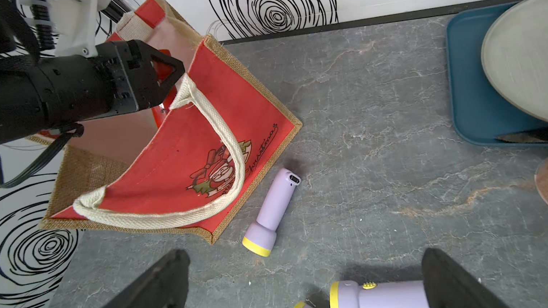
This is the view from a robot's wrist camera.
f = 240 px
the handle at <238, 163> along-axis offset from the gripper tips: 6.9 inches
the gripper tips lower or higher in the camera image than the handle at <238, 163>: lower
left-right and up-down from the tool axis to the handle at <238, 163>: left 3.3 inches, then down 3.2 inches
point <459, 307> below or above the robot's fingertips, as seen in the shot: below
